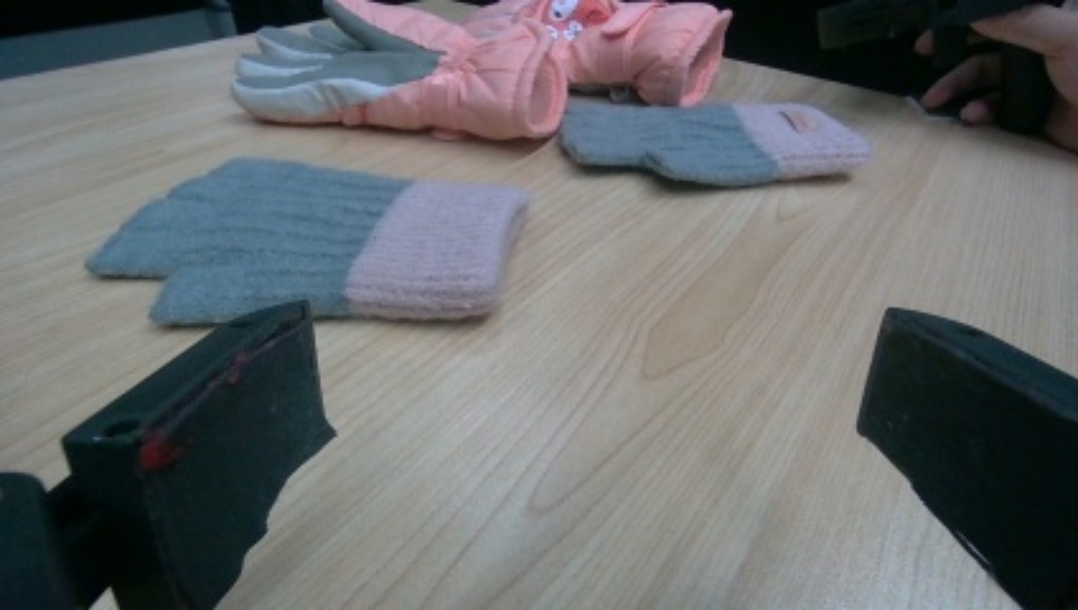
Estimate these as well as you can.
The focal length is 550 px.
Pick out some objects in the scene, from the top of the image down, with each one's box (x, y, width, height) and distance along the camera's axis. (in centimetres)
pink winter glove: [463, 0, 269, 107]; 32.4 cm
pink winter glove: [231, 0, 336, 140]; 30.9 cm
gray knit glove: [562, 102, 308, 84]; 29.0 cm
gray knit glove: [86, 160, 443, 165]; 21.2 cm

